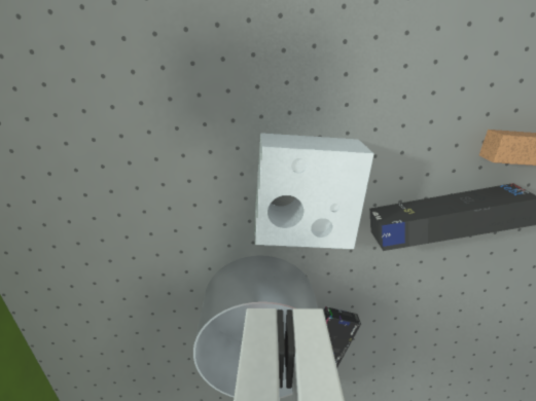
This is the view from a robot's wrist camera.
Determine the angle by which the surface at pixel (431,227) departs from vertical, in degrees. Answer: 90
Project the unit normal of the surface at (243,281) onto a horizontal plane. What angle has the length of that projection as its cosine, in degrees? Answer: 1
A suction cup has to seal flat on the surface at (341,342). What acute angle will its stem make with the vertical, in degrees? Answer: 0
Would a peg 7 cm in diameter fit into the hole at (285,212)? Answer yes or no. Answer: No
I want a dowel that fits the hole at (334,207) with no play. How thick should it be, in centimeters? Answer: 1
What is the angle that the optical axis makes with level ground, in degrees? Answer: 66
